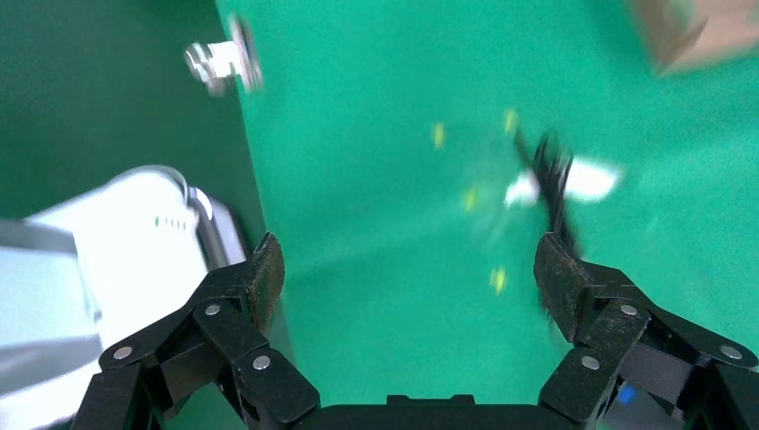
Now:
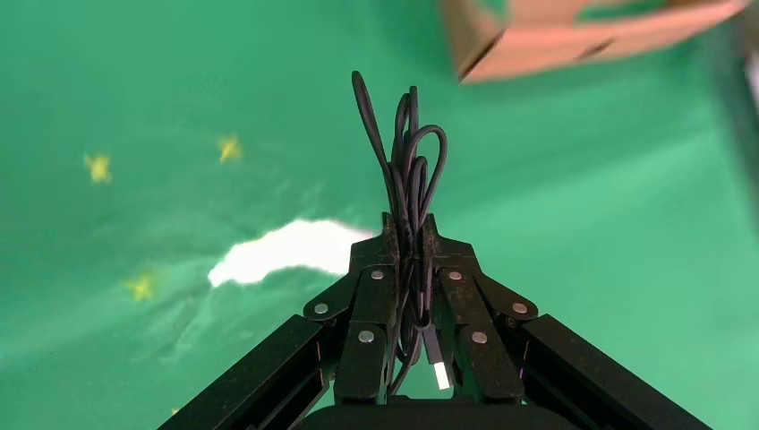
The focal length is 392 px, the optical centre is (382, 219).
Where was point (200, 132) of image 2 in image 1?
[494, 106]
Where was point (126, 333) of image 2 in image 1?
[458, 228]
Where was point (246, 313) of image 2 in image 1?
[530, 218]
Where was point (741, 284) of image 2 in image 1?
out of view
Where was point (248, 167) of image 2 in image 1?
[525, 127]
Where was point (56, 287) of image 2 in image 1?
[418, 199]
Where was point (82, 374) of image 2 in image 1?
[435, 251]
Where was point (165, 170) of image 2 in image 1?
[475, 130]
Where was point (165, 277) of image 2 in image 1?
[479, 195]
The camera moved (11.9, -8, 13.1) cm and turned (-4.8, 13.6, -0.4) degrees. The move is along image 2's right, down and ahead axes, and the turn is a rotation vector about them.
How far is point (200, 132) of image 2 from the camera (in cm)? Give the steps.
Match in image 1: (494, 106)
Lens distortion: small
Corrected for the turn = (494, 106) rotated by (4.8, -13.6, 0.4) degrees = (401, 75)
Parallax in x = 401 - 200 = 201 px
Pixels from centre = 401 - 382 = 19 px
Depth = (focal length * move right - pixels from centre * move ahead) / parallax = (392 * 11.9 - 19 * 13.1) / 201 = (4664.8 - 248.9) / 201 = 4415.9 / 201 = 22.0 cm
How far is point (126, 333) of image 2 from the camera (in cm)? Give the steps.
Match in image 1: (458, 228)
Lens distortion: small
Corrected for the turn = (458, 228) rotated by (4.8, -13.6, 0.4) degrees = (364, 195)
Parallax in x = 364 - 126 = 238 px
Pixels from centre = 364 - 382 = -18 px
Depth = (focal length * move right - pixels from centre * move ahead) / parallax = (392 * 11.9 - (-18) * 13.1) / 238 = (4664.8 - (-235.8)) / 238 = 4900.6 / 238 = 20.6 cm
